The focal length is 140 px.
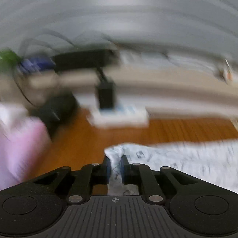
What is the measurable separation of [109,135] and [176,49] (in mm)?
325

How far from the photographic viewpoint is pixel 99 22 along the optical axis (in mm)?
319

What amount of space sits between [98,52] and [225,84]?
0.334 meters

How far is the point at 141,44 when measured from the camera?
0.349 meters

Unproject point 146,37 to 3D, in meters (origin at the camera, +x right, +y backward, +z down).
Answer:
(0.078, -0.332, -0.231)

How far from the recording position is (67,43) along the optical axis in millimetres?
346

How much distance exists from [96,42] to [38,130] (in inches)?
11.32

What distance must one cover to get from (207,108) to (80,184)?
0.414 meters

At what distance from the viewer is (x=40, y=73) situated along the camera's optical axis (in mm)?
308

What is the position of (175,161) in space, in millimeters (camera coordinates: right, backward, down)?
(87, -192, 63)

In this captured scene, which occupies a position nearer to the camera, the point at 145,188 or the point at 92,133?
the point at 145,188

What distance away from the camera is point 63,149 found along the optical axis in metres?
0.234

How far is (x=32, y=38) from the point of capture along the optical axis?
13.24 inches

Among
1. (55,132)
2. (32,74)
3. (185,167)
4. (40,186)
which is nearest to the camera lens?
(40,186)

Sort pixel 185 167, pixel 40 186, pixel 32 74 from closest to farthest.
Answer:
1. pixel 40 186
2. pixel 185 167
3. pixel 32 74

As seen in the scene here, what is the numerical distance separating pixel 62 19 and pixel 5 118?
1.117 ft

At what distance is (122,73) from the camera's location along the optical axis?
0.292 meters

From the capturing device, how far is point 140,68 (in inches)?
11.39

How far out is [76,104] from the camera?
36.4 cm

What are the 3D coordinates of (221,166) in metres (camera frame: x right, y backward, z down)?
(0.179, -0.178, 0.079)

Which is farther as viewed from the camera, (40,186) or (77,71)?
(77,71)

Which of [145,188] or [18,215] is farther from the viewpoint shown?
[145,188]

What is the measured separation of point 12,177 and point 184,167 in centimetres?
25.3
